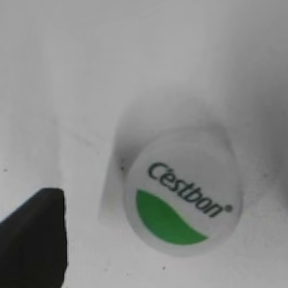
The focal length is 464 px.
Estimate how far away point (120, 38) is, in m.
0.125
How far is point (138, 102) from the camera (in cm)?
12.7
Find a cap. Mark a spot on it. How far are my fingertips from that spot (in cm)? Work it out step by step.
Where the fingertips would meet: pixel (188, 221), depth ≈ 12.1 cm
Cap: pixel (183, 190), depth ≈ 11.1 cm
Ahead = object depth - fingertip depth = 11.1 - 12.1 = -1.0 cm
Right of the fingertips ≈ -0.1 cm
Down from the fingertips ≈ -0.9 cm
Total distance = √(ahead² + right² + down²) = √((-1.0)² + (-0.1)² + (-0.9)²) = 1.3 cm
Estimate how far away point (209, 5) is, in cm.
12.0
